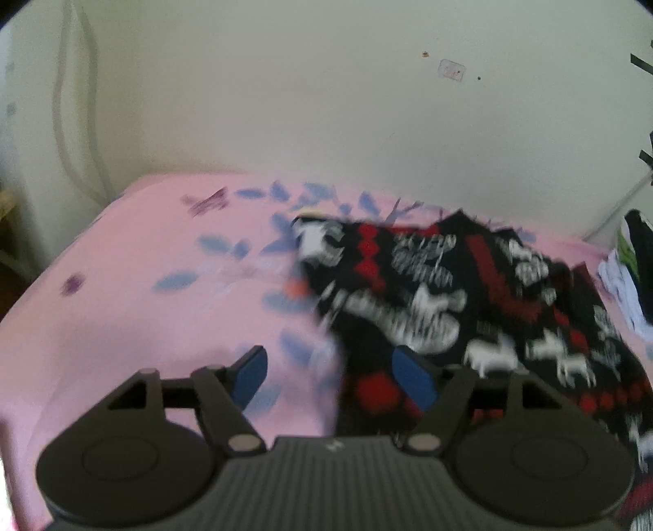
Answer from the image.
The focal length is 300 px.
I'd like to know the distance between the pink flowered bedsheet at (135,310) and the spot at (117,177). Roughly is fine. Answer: 41 centimeters
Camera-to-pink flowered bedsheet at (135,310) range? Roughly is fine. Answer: 19 centimeters
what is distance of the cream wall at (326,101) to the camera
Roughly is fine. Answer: 39 centimeters
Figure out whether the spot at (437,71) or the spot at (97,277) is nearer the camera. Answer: the spot at (97,277)
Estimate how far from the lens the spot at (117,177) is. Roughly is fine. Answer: 44 centimeters
